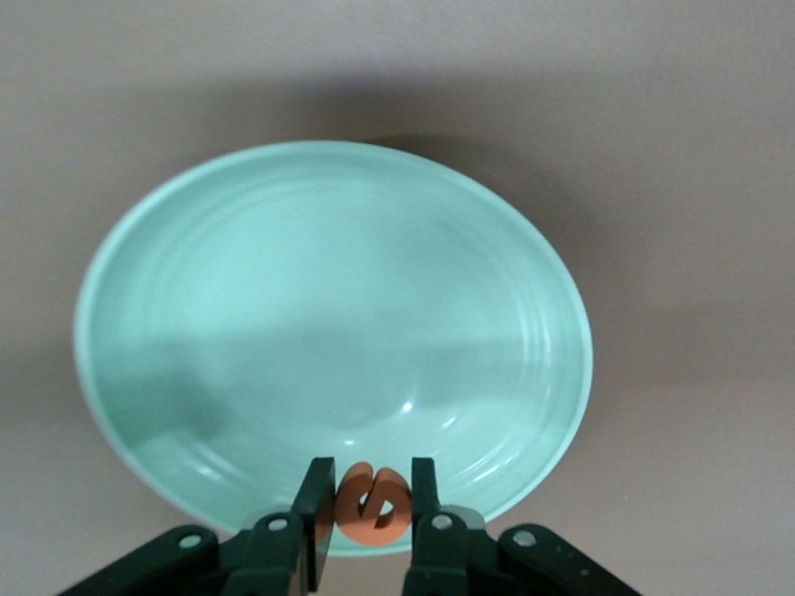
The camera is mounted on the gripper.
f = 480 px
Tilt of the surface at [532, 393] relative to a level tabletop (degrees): 32
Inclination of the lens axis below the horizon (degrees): 63
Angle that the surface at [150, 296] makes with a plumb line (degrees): 58
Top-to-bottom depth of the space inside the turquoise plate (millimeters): 23
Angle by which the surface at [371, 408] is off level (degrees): 2
